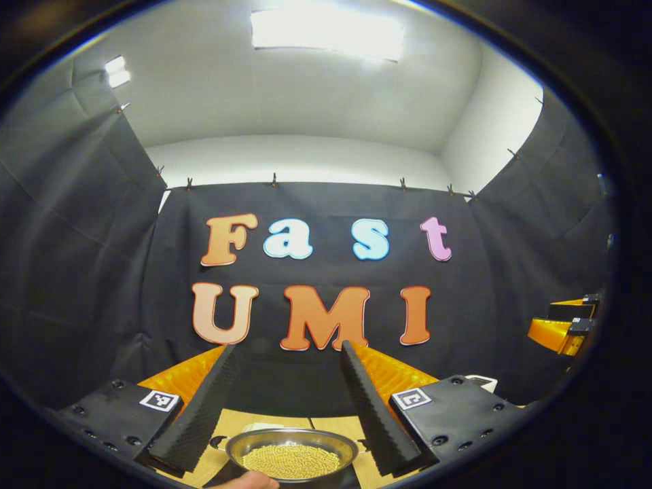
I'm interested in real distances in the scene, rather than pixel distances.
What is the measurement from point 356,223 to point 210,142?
264.1 centimetres

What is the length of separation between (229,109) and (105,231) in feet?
7.659

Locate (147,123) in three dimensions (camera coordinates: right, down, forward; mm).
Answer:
(-2382, -2022, 1745)

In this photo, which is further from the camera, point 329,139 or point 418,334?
point 329,139

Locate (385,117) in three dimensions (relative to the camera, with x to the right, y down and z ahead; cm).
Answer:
(83.9, -177.6, 218.2)

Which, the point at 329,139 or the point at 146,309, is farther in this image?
the point at 329,139

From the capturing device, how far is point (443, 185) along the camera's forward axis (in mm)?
2395

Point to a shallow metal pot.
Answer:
[291,449]

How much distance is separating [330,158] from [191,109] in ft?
6.449

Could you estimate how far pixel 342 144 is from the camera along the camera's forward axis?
2.581m

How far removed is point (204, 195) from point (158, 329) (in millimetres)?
955

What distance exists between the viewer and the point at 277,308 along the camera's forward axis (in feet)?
2.731

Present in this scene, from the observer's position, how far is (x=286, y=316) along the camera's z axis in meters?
0.822

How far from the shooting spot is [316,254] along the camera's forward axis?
3.198 ft

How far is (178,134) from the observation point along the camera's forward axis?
2217 millimetres

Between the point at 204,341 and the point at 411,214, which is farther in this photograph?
the point at 411,214

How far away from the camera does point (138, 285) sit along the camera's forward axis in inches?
29.59

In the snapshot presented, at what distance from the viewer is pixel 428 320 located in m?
0.877

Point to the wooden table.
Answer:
(236,422)
